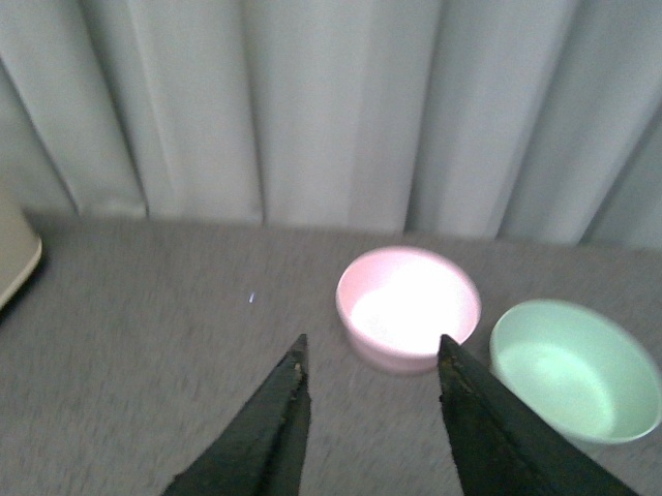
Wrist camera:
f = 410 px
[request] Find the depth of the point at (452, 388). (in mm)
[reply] 89 mm.
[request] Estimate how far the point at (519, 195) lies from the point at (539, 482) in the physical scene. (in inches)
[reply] 18.9 in.
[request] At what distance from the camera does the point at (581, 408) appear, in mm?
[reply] 317 mm.
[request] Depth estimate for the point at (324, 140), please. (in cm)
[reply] 41.8 cm.
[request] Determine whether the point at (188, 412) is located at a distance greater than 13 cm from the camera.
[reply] Yes.
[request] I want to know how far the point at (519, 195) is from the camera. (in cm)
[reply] 48.8 cm.
